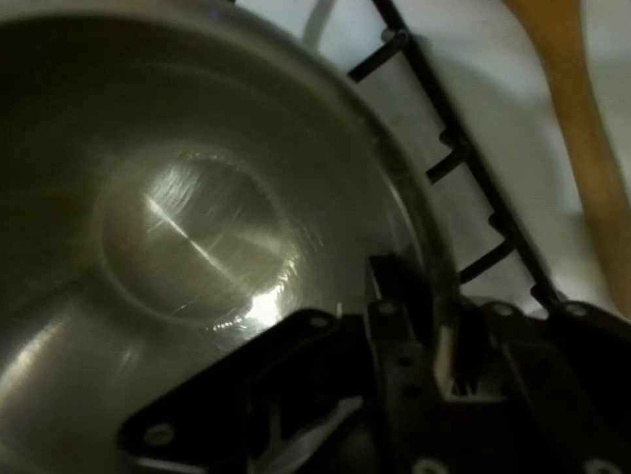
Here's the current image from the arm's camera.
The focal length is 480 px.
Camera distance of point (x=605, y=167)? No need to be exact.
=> approx. 25 centimeters
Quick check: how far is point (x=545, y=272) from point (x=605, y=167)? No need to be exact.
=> approx. 7 centimeters
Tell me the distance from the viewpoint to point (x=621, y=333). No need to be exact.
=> approx. 12 centimeters
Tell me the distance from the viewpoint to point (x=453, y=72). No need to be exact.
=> approx. 24 centimeters
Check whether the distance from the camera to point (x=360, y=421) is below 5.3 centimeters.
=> no
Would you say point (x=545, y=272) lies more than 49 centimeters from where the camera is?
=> no
